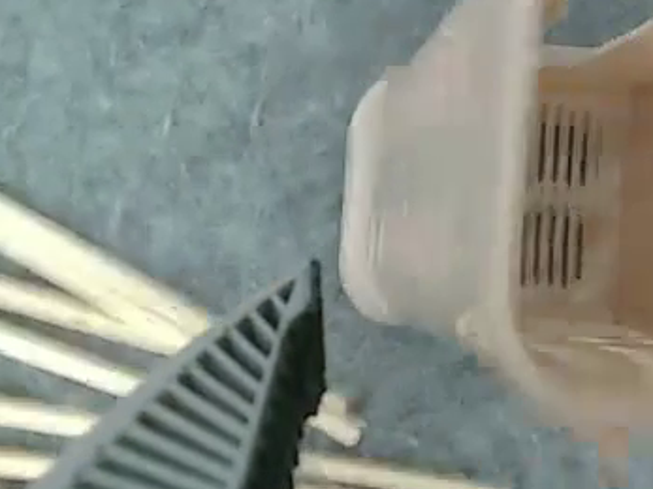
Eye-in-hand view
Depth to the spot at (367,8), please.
approximately 25 cm
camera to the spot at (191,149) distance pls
approximately 24 cm
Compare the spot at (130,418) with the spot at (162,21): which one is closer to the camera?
the spot at (130,418)
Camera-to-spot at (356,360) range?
approximately 25 cm
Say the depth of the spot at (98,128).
approximately 24 cm
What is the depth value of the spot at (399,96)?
approximately 23 cm
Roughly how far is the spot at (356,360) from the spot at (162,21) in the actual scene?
approximately 11 cm
